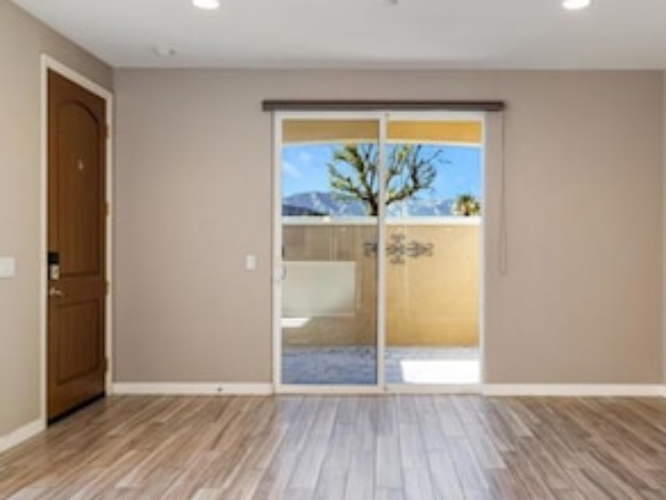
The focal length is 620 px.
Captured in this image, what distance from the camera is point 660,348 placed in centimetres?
497

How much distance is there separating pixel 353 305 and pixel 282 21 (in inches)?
92.7

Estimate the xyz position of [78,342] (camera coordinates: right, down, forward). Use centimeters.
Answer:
(-190, 70, 482)

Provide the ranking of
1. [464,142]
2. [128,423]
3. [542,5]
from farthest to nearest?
[464,142] → [128,423] → [542,5]

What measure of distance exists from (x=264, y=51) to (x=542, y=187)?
2504 mm

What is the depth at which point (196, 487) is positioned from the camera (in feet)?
10.6

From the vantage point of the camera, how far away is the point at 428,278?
17.2 ft

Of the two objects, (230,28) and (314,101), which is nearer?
(230,28)

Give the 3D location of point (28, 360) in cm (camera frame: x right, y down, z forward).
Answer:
(-196, 72, 418)

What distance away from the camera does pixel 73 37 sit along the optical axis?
4661 millimetres

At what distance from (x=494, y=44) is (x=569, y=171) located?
4.29ft

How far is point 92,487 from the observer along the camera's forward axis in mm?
3268

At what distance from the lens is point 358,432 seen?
13.5ft

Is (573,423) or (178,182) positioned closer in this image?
(573,423)

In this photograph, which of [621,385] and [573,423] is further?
[621,385]

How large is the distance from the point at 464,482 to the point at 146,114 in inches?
154

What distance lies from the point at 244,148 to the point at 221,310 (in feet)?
4.50

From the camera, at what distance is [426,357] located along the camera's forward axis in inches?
208

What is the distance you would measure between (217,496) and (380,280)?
2544 millimetres

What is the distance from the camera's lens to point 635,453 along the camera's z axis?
11.7ft

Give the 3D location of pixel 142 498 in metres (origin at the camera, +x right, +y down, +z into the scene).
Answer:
(-0.92, 1.22, 3.10)

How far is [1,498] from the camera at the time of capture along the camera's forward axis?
3147 mm

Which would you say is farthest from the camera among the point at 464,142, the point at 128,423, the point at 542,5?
the point at 464,142
